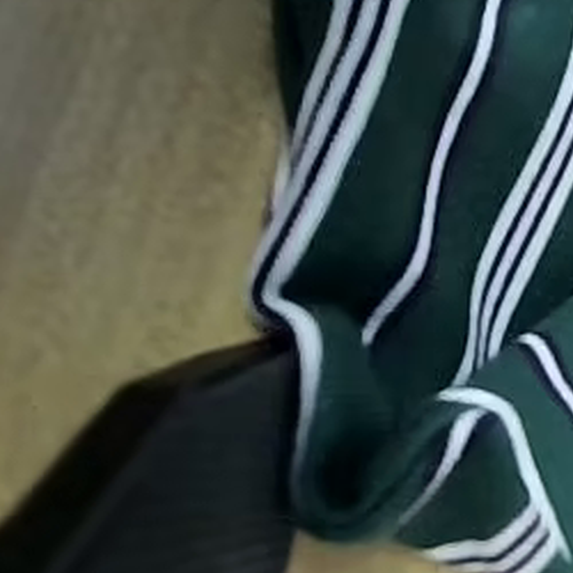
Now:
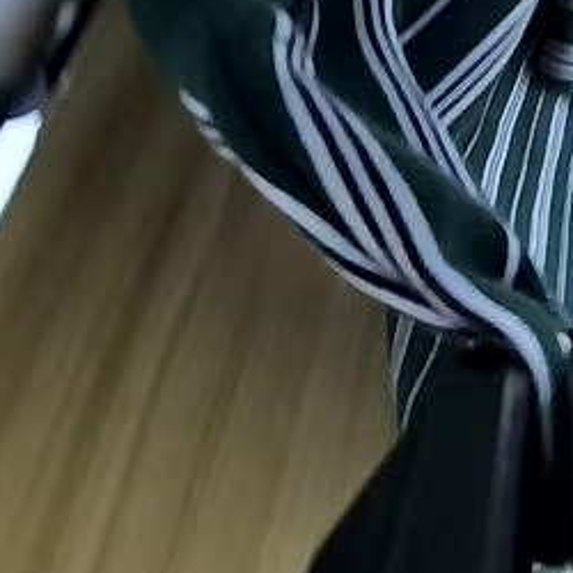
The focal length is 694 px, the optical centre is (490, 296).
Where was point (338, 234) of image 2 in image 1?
moved
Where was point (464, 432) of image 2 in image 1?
on the gripper
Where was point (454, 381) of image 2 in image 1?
on the gripper
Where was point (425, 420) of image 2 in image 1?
on the gripper
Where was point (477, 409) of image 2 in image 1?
on the gripper
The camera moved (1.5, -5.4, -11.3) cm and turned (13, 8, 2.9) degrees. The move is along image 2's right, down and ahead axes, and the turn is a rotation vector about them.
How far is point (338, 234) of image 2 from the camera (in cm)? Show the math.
In image 1: it moved, so can't triangulate
Depth by eye: about 9.0 cm
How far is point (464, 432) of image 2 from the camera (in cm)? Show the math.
In image 1: it moves with the camera, so can't triangulate
Depth by eye: about 7.1 cm
